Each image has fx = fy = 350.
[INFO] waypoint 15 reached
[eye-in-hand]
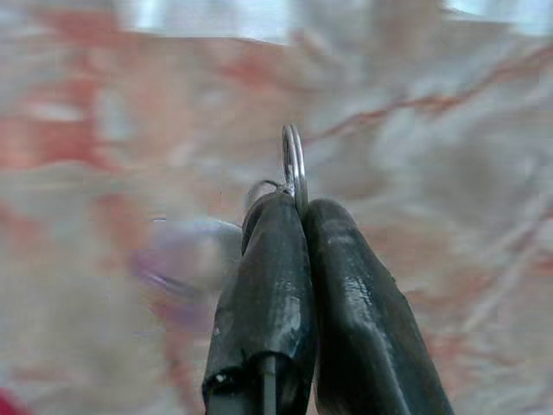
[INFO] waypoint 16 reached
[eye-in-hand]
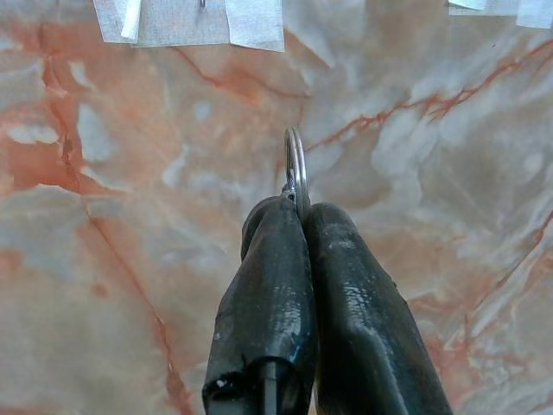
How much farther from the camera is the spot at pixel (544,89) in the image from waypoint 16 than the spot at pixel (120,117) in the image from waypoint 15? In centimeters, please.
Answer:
4.5
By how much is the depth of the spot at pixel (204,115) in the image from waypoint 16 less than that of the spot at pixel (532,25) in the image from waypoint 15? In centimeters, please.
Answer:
6.3
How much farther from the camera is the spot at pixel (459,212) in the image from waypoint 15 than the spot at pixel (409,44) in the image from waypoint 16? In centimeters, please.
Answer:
13.3
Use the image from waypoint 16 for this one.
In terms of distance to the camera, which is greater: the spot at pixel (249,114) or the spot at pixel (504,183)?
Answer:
spot at pixel (504,183)
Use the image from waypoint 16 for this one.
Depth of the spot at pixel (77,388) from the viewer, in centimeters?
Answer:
30.3
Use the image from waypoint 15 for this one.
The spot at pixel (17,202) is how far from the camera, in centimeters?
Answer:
26.1
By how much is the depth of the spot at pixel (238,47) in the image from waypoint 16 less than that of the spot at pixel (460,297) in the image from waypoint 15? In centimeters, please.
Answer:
23.4
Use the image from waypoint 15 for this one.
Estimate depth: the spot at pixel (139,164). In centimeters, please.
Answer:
26.9
